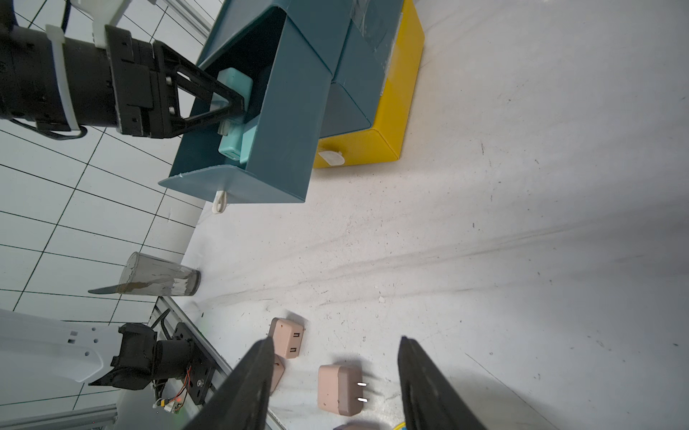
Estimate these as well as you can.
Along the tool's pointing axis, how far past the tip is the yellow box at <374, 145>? The yellow box at <374, 145>: 0.261 m.
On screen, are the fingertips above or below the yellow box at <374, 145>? In the shot, the fingertips are below the yellow box at <374, 145>.
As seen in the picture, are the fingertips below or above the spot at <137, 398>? In the picture, the fingertips are above the spot at <137, 398>.
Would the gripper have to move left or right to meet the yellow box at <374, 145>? Going by the photo, right.
